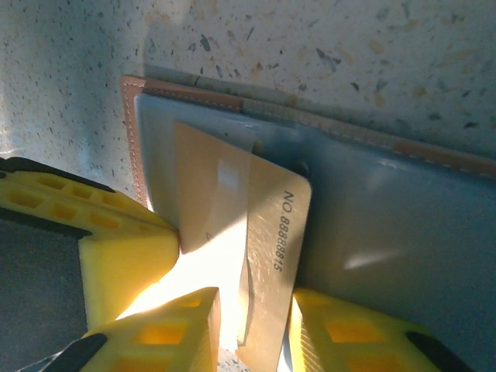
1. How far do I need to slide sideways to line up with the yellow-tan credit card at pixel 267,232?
Right by 4 millimeters
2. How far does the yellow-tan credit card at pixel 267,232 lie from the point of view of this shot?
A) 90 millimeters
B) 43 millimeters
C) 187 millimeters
A
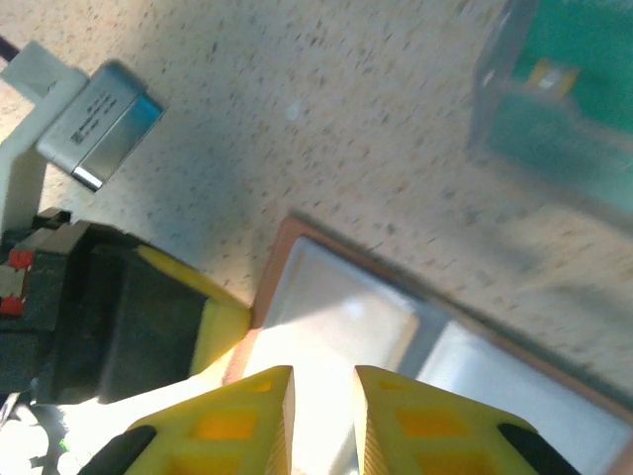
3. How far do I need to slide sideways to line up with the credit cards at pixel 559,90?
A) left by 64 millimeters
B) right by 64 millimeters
B
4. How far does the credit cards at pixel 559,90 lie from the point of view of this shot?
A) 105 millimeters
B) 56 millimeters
A
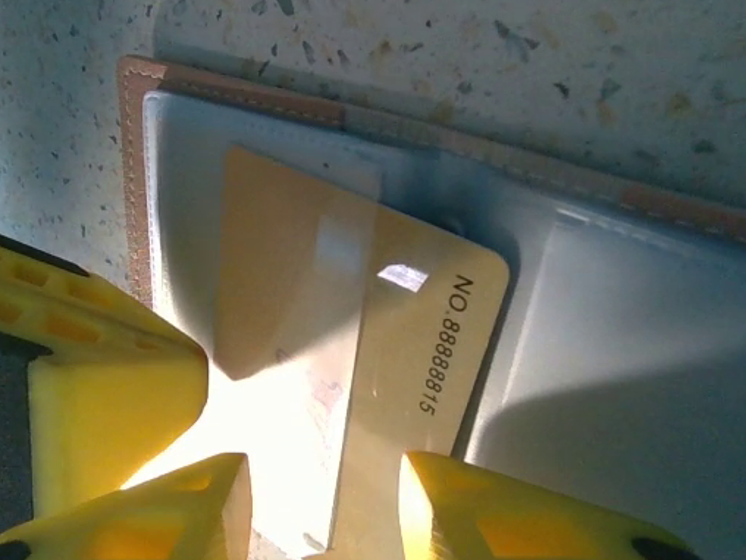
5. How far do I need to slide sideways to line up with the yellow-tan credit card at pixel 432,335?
Right by 17 millimeters
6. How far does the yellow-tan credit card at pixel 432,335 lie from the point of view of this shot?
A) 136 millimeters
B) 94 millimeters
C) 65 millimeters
B
